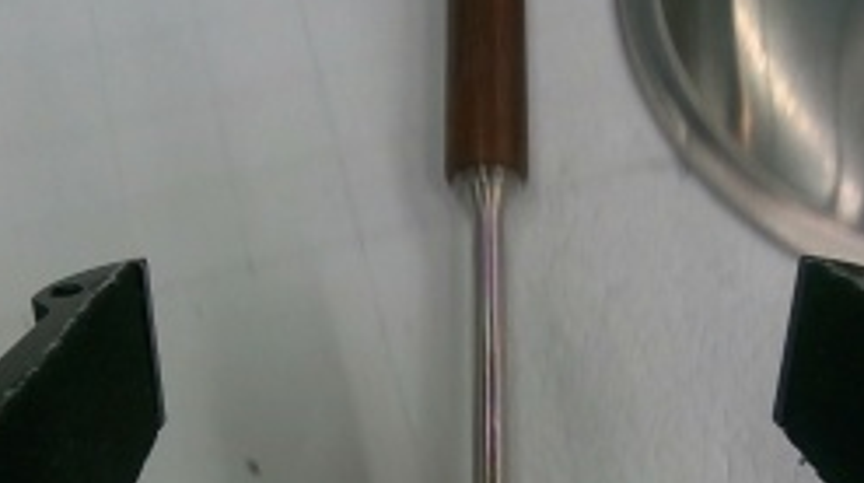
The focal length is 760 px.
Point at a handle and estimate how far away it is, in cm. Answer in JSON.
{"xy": [487, 29], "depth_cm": 16.1}
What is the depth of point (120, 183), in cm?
16.4
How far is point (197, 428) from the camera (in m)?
0.151
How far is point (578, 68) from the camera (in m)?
0.172
